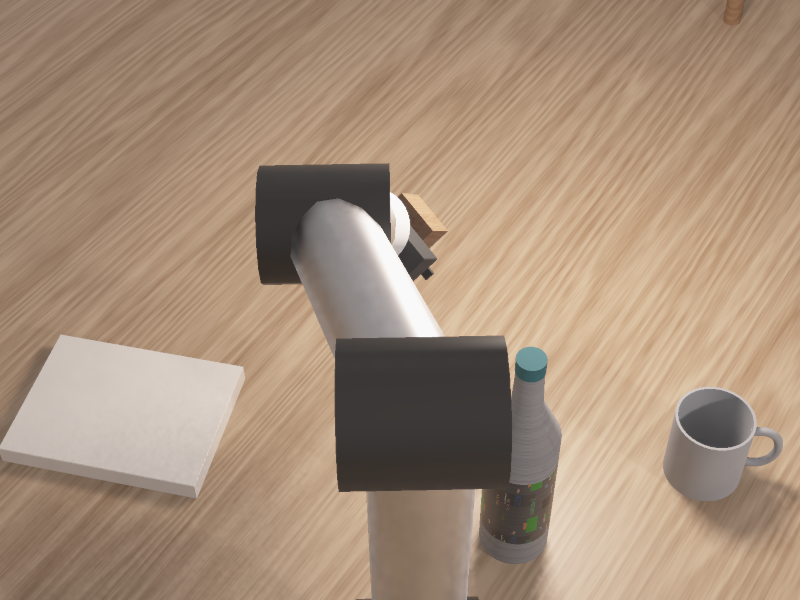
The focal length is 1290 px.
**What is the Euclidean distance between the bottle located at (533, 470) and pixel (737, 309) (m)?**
The bottle located at (533, 470) and pixel (737, 309) sit about 0.51 metres from each other.

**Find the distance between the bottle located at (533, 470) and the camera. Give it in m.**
The camera depth at the bottle located at (533, 470) is 1.28 metres.

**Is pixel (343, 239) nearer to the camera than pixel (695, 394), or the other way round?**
Looking at pixel (695, 394) and pixel (343, 239), what sits nearer the lens is pixel (343, 239).

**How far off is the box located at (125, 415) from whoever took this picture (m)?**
Looking through the camera, the box located at (125, 415) is about 1.51 metres away.

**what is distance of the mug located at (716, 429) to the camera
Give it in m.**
From the look of it, the mug located at (716, 429) is 1.49 metres from the camera.

